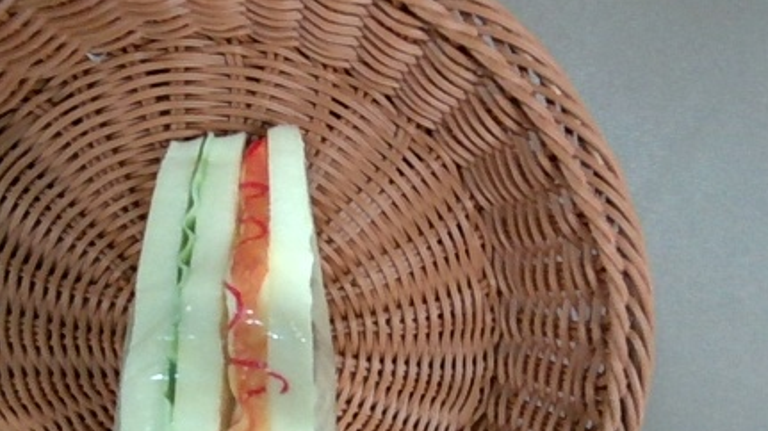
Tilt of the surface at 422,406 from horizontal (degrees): 7
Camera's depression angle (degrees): 76
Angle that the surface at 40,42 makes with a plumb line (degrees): 24
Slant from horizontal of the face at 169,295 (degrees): 52
